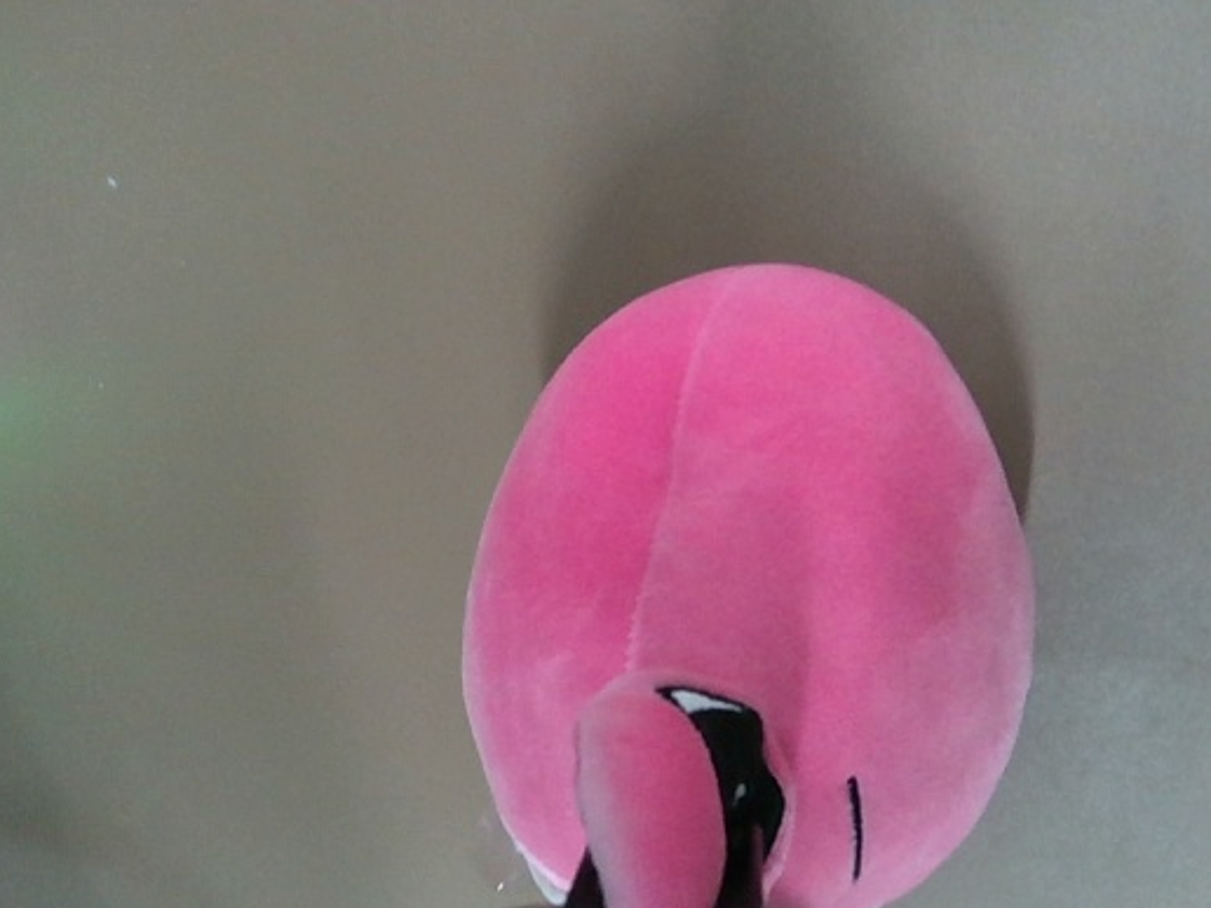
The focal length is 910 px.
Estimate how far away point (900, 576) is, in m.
0.189
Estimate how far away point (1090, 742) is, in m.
0.302
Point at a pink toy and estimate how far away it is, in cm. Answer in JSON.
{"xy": [754, 519], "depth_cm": 18.3}
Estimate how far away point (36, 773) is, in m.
0.567
